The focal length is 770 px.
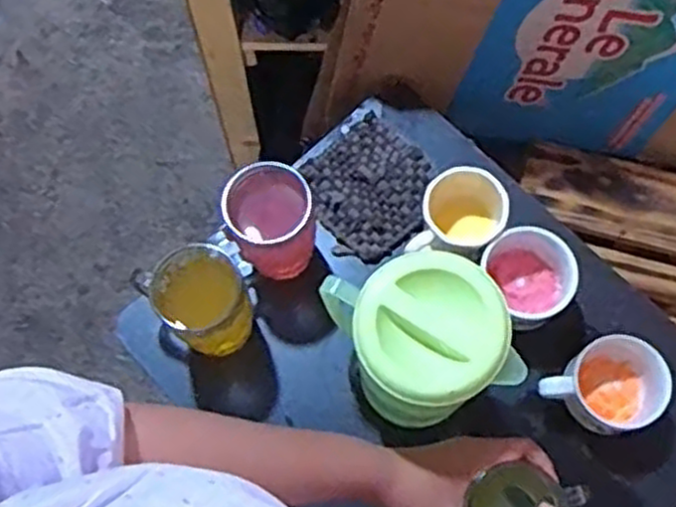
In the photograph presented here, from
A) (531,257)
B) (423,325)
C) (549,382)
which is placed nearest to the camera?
(423,325)

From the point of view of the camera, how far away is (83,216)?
1597 mm

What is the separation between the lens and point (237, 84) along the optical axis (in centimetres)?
97.6

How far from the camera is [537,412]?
2.357 ft

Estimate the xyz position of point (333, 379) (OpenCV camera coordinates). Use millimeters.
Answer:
(-4, 119, 733)

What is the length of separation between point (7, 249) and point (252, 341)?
103.9 cm

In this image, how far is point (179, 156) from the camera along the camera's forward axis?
5.302 ft

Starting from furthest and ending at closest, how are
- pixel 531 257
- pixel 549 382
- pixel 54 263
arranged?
pixel 54 263
pixel 531 257
pixel 549 382

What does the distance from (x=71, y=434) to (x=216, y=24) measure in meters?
0.576

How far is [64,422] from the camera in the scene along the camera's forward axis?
0.399 metres

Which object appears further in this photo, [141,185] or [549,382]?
[141,185]

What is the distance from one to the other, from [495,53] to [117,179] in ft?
3.363

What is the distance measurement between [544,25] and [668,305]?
0.369m

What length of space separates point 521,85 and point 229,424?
0.515m

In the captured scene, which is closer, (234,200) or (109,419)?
(109,419)

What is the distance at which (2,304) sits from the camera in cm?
155.9

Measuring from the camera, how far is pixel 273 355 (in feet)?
2.406

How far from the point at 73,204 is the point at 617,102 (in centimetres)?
114.4

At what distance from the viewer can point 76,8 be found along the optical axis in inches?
70.62

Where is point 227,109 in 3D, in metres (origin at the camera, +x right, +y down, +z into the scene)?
(-0.144, -0.187, 1.013)

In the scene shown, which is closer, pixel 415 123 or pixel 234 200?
pixel 234 200

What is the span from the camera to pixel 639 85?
2.748ft

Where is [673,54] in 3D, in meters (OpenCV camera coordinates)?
(0.348, -0.207, 0.790)
